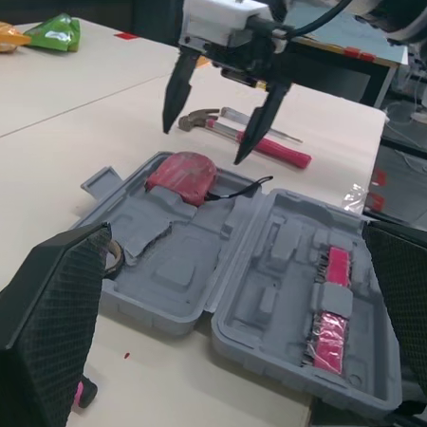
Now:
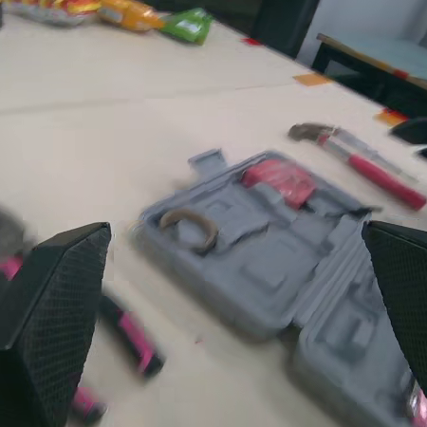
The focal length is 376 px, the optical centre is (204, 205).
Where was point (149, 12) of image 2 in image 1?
[10, 30]
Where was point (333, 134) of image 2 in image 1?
[220, 115]
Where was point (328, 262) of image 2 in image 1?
[229, 244]
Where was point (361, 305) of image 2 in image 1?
[264, 273]
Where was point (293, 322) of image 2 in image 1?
[205, 310]
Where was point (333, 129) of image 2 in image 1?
[219, 110]
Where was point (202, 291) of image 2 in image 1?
[120, 308]
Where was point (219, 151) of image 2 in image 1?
[110, 168]
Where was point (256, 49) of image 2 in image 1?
[133, 43]
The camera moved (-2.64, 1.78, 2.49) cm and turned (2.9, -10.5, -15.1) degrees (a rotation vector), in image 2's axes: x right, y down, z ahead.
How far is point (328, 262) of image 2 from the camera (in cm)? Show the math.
Match in image 1: (229, 244)
Lens distortion: small
Without the rotation = (229, 244) rotated by (-2.9, 10.5, 15.1) degrees = (285, 279)
Disparity in x = 285 - 328 = -43 px
Pixels from centre = 285 - 204 = 81 px
Depth = (focal length * move right - pixels from centre * move ahead) / disparity = (376 * (-2.64) - 81 * 2.49) / (-43) = (-992.64 - 201.69) / (-43) = -1194.33 / (-43) = 27.8 cm
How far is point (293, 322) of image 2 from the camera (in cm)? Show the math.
Match in image 1: (205, 310)
Lens distortion: small
Without the rotation = (205, 310) rotated by (-2.9, 10.5, 15.1) degrees = (244, 338)
Disparity in x = 244 - 293 = -49 px
Pixels from centre = 244 - 204 = 40 px
Depth = (focal length * move right - pixels from centre * move ahead) / disparity = (376 * (-2.64) - 40 * 2.49) / (-49) = (-992.64 - 99.6) / (-49) = -1092.24 / (-49) = 22.3 cm
